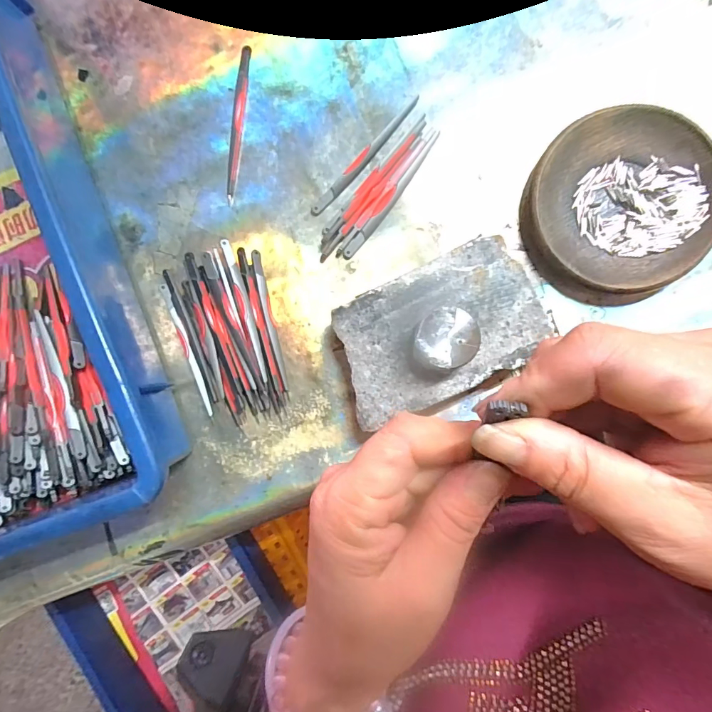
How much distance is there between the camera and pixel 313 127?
0.953 ft

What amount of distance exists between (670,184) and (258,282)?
0.277 m

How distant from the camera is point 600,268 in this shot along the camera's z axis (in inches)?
10.36

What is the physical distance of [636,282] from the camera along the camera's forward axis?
10.14 inches

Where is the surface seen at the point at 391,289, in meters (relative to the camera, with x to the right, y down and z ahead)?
(0.022, -0.041, 0.249)

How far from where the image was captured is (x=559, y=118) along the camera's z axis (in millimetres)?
269

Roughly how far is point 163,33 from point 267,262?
7.45 inches

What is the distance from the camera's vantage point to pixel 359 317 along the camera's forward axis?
0.251 m

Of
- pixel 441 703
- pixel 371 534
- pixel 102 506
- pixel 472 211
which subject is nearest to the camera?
pixel 371 534

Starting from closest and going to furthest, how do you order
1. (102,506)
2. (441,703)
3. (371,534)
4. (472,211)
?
(371,534) < (441,703) < (102,506) < (472,211)

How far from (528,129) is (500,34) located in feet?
0.222

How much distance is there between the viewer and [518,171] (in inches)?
10.82

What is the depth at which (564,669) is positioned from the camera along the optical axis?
0.199m

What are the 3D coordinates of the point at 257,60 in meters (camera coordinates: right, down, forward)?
(-0.071, -0.212, 0.293)

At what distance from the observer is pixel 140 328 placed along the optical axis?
0.305 meters

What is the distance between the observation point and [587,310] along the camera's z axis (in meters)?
0.274

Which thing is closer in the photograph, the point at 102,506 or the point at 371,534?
the point at 371,534

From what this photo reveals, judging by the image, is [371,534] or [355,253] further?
[355,253]

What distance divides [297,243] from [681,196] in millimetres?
250

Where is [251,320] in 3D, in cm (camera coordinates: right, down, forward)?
(-7.3, -2.5, 28.6)

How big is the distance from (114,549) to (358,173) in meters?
0.332

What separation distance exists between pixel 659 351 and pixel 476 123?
9.04 inches
